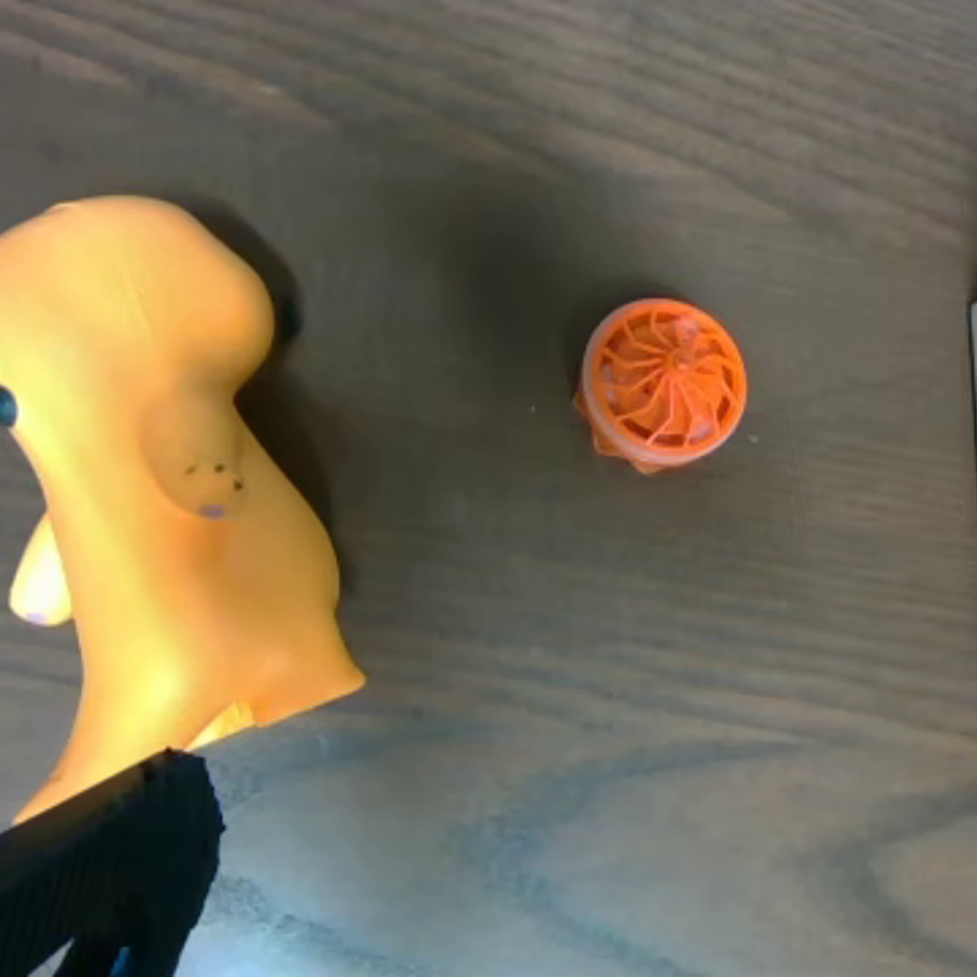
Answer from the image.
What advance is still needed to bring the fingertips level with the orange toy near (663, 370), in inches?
It's 7.3 in.
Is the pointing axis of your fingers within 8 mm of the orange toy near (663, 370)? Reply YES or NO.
NO
